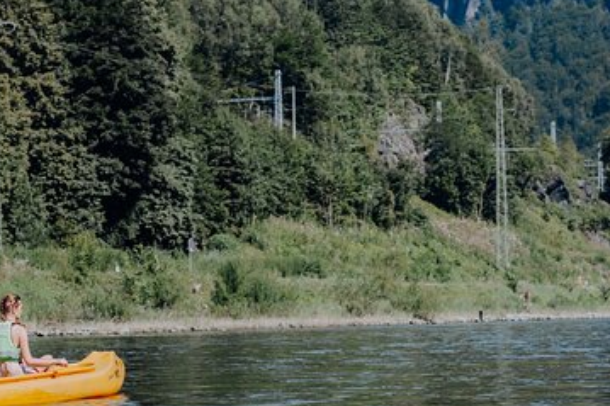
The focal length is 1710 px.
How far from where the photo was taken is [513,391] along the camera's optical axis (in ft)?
115

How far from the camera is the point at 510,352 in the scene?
5292cm

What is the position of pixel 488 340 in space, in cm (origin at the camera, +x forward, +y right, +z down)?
(6332, 680, 510)

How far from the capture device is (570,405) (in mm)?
31219

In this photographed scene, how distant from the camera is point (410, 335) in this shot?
6828 centimetres

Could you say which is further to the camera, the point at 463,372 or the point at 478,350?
the point at 478,350

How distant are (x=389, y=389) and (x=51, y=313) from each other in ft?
114

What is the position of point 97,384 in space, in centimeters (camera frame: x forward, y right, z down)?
(3293, -398, 349)

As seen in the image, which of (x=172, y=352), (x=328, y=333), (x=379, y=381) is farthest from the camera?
(x=328, y=333)

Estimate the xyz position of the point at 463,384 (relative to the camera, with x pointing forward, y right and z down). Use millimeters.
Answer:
(37541, 3472, 3995)

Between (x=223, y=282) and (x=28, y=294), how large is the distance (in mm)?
12163

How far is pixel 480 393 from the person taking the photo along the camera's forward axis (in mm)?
34852

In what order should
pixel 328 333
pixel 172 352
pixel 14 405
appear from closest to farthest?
1. pixel 14 405
2. pixel 172 352
3. pixel 328 333

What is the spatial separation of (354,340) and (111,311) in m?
13.6

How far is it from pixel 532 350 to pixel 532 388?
59.7 feet

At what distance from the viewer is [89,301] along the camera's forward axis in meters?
71.6

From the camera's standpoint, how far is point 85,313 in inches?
2784

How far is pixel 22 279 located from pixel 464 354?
2447 cm

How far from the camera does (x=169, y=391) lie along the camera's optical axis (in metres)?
35.5

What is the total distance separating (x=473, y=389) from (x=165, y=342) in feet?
88.2

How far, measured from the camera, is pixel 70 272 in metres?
74.3

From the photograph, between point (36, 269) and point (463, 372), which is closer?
point (463, 372)

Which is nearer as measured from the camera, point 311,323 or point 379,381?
point 379,381
